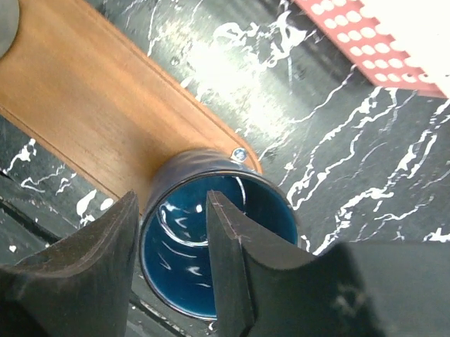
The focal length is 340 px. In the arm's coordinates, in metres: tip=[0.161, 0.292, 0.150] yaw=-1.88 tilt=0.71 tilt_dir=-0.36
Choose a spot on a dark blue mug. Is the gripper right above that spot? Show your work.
Dark blue mug: pixel (199, 171)
Going straight down, the gripper lands at: (158, 154)
Gap right in the image ≈ 0.020 m
Gap up in the image ≈ 0.006 m (measured in the arm's xy plane; from this camera angle, the point appears below the landing spot)
Image right, in the arm's axes = (cos(yaw), sin(yaw)) = (cos(-1.88), sin(-1.88)) = (-0.304, -0.953)
Image up, in the arm's axes = (-sin(yaw), cos(yaw)) = (0.953, -0.304)
Move = gap right * image right + gap up * image up = 0.020 * (-0.304, -0.953) + 0.006 * (0.953, -0.304) = (0.000, -0.021) m
Target = tip + move = (0.161, 0.292) + (0.000, -0.021) = (0.161, 0.271) m
Length of the move = sqrt(0.000^2 + (-0.021)^2) = 0.021 m
Lined up (within 0.02 m)? 0.021 >= 0.02, so no
